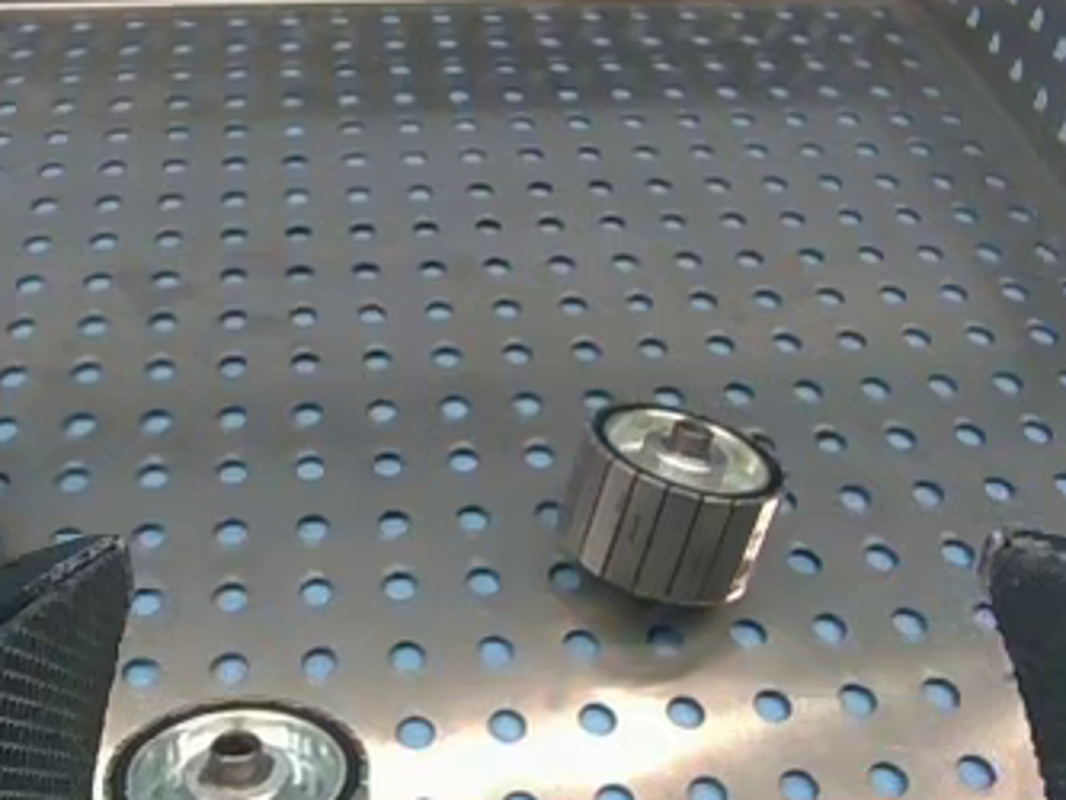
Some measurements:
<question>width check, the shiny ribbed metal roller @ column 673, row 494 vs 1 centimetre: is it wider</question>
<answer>yes</answer>
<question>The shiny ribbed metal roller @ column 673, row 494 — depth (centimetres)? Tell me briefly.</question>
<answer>Roughly 20.5 centimetres from the viewpoint.</answer>
